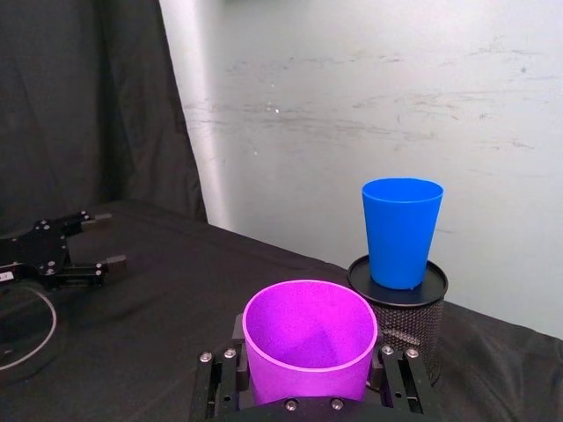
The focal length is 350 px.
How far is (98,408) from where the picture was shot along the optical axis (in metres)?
0.311

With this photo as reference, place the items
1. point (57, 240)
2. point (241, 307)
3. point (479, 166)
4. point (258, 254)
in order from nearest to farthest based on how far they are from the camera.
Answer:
point (57, 240) → point (241, 307) → point (258, 254) → point (479, 166)

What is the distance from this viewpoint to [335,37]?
0.696 metres

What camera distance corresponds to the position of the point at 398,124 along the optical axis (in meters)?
0.677

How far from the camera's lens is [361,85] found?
69.7cm

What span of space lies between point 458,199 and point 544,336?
338 mm

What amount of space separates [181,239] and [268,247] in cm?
16.7

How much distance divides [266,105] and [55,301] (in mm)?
619

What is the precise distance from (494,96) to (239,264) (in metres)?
0.495

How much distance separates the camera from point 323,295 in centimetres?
15.9

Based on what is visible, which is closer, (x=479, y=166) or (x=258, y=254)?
(x=258, y=254)

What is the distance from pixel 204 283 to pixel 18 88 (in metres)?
0.583

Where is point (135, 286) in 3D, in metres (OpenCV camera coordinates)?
(-0.208, 0.107, 0.493)

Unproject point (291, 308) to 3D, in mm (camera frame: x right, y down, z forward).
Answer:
(5, 45, 162)

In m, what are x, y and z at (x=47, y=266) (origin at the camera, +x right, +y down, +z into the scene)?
(-0.231, 0.055, 0.339)

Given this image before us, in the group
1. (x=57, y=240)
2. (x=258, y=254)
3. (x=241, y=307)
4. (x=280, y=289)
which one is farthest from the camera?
(x=258, y=254)

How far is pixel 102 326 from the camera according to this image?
416 millimetres

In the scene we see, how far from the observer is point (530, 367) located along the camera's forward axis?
1.052ft

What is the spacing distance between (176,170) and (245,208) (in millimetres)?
231

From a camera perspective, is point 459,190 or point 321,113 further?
point 321,113

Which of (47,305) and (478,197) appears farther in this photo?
(478,197)

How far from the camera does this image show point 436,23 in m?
0.578

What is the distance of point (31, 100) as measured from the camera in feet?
2.323
